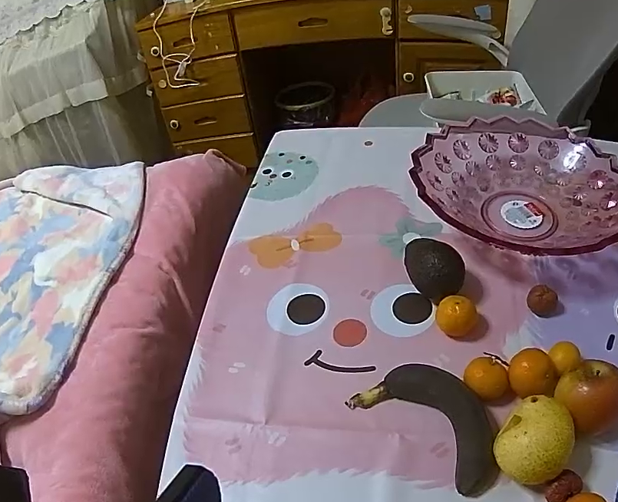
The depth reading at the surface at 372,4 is 1262 mm.
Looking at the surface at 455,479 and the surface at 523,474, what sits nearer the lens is the surface at 523,474.
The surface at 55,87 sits 1437 mm from the camera.
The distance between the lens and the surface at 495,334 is 434 mm.
